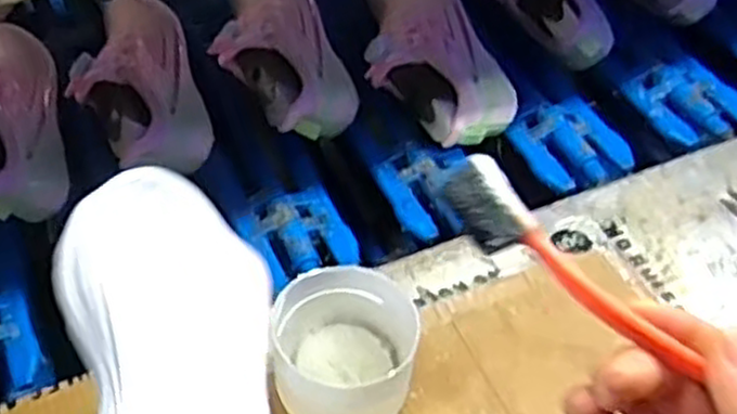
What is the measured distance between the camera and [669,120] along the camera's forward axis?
0.80 metres

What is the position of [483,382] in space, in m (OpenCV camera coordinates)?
(0.080, 0.125, 0.582)

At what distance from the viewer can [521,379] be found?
1.912ft

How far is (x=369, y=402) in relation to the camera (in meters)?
0.49

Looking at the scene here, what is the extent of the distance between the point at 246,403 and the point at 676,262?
1.423 feet

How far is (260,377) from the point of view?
351 mm

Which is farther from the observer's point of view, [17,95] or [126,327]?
[17,95]

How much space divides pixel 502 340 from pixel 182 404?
328 mm

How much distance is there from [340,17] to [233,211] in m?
0.34

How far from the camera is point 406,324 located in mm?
520

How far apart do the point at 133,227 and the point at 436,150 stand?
432 mm

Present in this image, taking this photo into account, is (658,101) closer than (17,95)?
No

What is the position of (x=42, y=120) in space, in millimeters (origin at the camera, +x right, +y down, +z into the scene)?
(-300, -79, 705)

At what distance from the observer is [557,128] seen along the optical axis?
77.2 cm

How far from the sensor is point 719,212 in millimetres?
688

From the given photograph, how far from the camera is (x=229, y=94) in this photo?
0.76 metres

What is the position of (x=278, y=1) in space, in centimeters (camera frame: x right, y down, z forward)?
(-9.3, -20.8, 80.1)

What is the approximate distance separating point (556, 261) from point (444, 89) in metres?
0.44

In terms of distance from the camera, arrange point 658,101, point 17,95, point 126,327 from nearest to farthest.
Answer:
point 126,327 < point 17,95 < point 658,101

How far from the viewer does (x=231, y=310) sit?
0.35 m

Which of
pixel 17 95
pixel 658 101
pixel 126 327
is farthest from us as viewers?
pixel 658 101

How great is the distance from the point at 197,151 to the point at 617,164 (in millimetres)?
386
